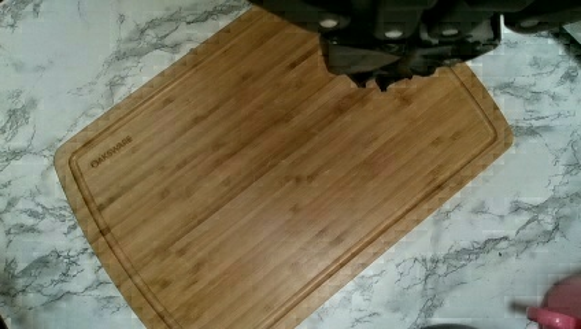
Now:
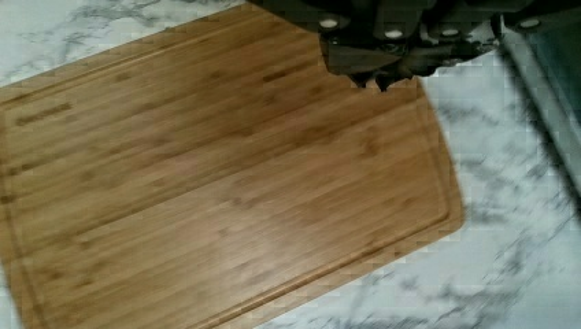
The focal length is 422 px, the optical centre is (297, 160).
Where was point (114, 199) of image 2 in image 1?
[193, 207]
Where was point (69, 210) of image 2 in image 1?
[158, 227]
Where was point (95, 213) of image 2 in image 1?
[180, 223]
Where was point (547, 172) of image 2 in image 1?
[578, 71]
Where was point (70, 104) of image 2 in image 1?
[130, 137]
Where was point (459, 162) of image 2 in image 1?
[492, 87]
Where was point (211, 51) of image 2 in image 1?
[237, 55]
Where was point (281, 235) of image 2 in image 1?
[347, 197]
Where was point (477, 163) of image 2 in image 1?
[509, 84]
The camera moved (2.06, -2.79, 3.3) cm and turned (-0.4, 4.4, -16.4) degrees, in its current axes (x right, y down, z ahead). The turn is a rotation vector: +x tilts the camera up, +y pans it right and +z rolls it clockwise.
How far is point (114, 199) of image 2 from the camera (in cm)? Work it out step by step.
In image 1: (193, 207)
Lens distortion: small
Without the rotation = (193, 207) rotated by (0.4, -4.4, 16.4) degrees = (149, 168)
Shift in x = 149 - 114 = 35 px
Pixels from centre = 149 - 297 = -148 px
Depth = (focal length · move right - pixels from centre · move ahead) / shift = (422 · 2.06 - (-148) · 3.3) / 35 = (869.32 - (-488.4)) / 35 = 1357.72 / 35 = 38.8 cm
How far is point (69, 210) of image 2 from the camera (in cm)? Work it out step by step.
In image 1: (158, 227)
Lens distortion: small
Without the rotation = (158, 227) rotated by (0.4, -4.4, 16.4) degrees = (108, 178)
Shift in x = 108 - 69 = 39 px
Pixels from centre = 108 - 297 = -189 px
Depth = (focal length · move right - pixels from centre · move ahead) / shift = (422 · 2.06 - (-189) · 3.3) / 39 = (869.32 - (-623.7)) / 39 = 1493.02 / 39 = 38.3 cm
